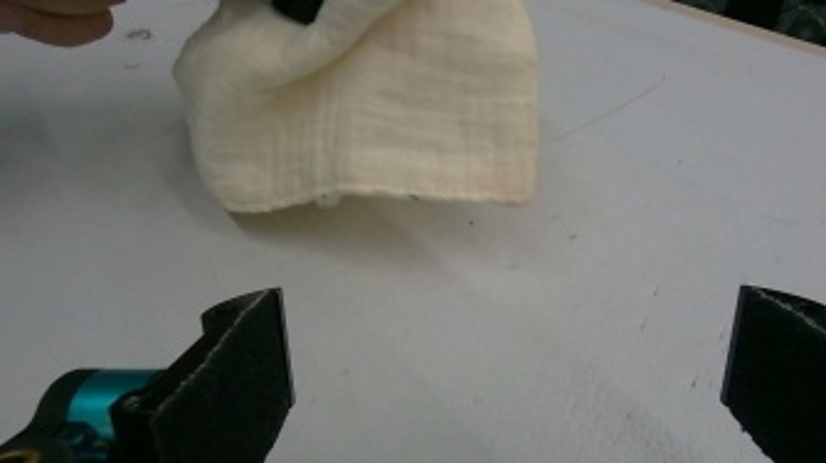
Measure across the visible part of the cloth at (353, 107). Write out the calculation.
Physical size ≈ 13.9 cm
Opposite edges: (188, 107), (536, 107)
Apparent size = 536 - 188 = 348 px
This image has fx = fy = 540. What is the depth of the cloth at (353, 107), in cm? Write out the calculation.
Distance from the camera = focal length * physical size / apparent size = 540 * 13.9 / 348 = 21.6 cm
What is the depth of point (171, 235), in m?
0.229
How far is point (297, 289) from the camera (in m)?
0.206
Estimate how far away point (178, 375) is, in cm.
7.0
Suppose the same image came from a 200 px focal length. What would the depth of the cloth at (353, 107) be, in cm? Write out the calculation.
Distance from the camera = focal length * physical size / apparent size = 200 * 13.9 / 348 = 8.0 cm
